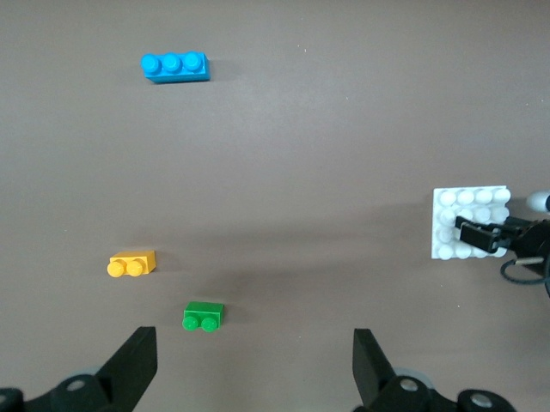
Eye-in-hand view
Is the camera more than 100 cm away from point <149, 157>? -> no
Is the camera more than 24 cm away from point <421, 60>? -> yes
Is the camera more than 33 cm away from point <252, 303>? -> yes
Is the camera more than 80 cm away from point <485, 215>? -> no
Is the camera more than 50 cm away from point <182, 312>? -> yes
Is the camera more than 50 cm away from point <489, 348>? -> yes
